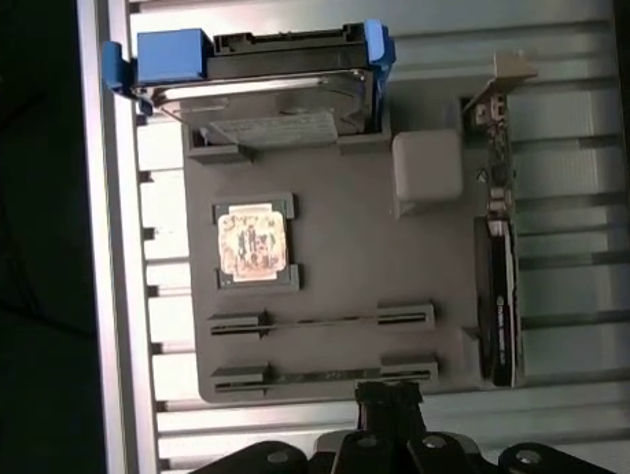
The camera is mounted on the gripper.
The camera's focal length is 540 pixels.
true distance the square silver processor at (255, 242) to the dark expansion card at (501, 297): 6.2 inches
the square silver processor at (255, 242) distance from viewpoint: 13.9 inches
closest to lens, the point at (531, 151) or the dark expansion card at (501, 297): the dark expansion card at (501, 297)
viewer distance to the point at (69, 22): 49.6 inches
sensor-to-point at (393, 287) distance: 14.1 inches
